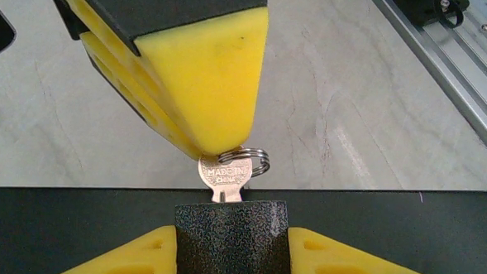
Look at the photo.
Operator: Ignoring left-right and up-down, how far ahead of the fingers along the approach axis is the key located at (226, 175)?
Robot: 15 mm
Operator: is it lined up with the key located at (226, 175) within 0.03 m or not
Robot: yes
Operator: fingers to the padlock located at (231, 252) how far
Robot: 8 mm
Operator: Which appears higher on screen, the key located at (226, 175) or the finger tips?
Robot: the key located at (226, 175)
